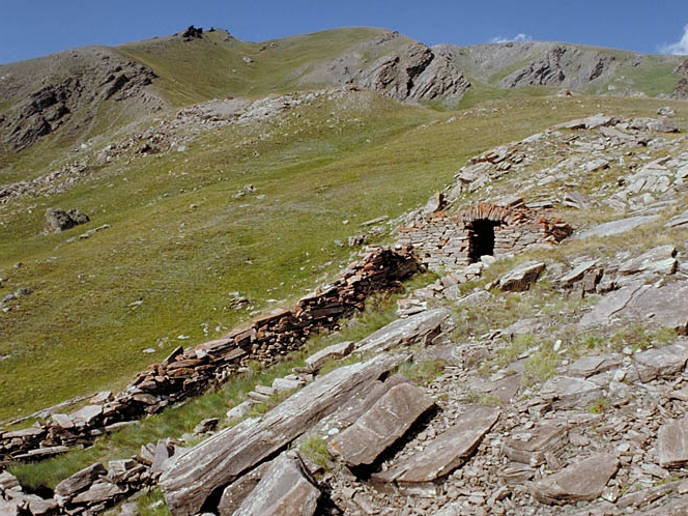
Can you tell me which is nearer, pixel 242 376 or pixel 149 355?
pixel 242 376

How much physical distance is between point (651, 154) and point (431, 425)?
21.5 metres

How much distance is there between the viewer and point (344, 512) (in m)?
7.04

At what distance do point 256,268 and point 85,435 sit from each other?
1543 centimetres

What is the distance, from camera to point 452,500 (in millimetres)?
6734

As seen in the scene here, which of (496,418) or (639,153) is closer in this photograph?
(496,418)

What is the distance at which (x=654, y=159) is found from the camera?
21.9 metres

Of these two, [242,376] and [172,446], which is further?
[242,376]

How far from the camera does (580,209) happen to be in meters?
18.8

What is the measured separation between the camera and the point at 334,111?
7768 cm

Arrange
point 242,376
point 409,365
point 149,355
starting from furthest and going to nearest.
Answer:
point 149,355, point 242,376, point 409,365

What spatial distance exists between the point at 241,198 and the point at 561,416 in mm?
41187

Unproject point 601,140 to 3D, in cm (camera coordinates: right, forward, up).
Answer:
(1535, 2724, 701)

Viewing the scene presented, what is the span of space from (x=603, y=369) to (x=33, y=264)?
120ft

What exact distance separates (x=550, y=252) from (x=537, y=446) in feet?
27.3

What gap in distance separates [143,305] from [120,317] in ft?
4.39

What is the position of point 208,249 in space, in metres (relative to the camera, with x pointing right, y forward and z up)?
(-9.29, 31.25, 0.61)

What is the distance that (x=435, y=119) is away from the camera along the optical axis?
70503 mm

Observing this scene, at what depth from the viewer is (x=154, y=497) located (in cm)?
912

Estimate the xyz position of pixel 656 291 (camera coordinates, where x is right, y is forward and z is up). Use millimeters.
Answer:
(6791, 9938, -732)

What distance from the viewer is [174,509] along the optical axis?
7.73 metres

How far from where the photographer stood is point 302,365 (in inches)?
535

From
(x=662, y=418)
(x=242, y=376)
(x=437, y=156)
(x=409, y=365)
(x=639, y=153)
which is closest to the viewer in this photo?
(x=662, y=418)
